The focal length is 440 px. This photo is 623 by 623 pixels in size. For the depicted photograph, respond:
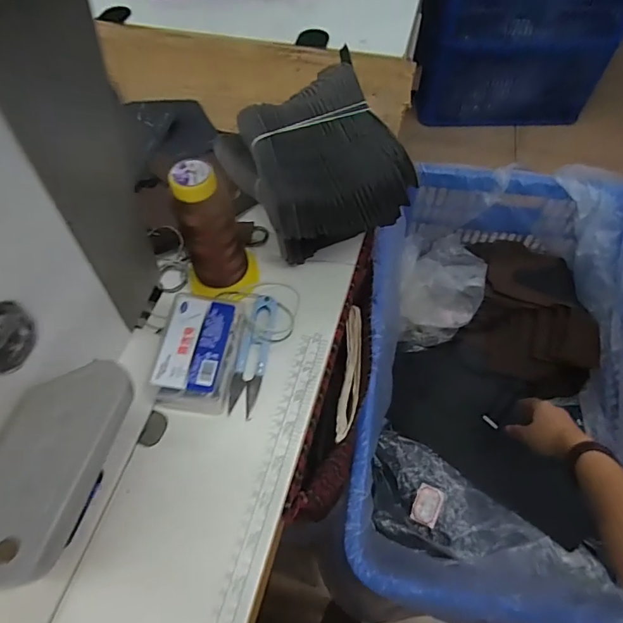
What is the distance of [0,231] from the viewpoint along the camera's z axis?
1.154 ft

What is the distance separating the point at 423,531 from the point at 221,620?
0.42 m

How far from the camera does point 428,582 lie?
1.427ft

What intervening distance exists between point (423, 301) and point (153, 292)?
0.47 meters

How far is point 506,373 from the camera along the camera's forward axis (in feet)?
2.26

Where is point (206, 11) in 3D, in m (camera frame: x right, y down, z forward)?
(-0.142, -0.404, 0.597)

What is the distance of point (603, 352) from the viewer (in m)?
0.70

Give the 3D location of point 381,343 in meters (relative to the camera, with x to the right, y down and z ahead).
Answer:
(0.089, 0.041, 0.562)

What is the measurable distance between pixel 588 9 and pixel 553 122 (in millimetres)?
372

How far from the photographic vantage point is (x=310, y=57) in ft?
1.73

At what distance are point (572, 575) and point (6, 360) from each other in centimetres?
70.1

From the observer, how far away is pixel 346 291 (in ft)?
1.28

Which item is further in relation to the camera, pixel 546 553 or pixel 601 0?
pixel 601 0

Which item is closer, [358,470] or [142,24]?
[358,470]

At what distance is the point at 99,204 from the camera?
26.1 cm

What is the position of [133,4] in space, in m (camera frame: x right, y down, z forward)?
(-0.241, -0.415, 0.599)

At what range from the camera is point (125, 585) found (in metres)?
0.30

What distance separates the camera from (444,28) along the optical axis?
134.1 cm

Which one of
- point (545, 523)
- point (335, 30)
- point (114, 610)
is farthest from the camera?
point (545, 523)

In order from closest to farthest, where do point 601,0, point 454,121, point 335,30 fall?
point 335,30 → point 601,0 → point 454,121

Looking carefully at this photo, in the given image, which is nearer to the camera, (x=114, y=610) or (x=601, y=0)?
(x=114, y=610)

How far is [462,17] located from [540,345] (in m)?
1.11

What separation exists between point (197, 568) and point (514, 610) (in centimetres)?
29.3
